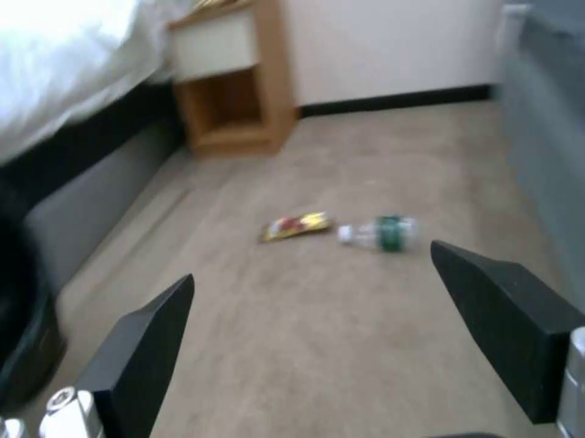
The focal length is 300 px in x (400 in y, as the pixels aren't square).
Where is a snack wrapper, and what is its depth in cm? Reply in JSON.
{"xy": [287, 227], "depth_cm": 83.1}
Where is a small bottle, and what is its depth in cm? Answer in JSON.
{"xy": [389, 233], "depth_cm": 67.4}
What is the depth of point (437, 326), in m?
0.544
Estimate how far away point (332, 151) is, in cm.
113.1
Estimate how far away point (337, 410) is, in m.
0.479
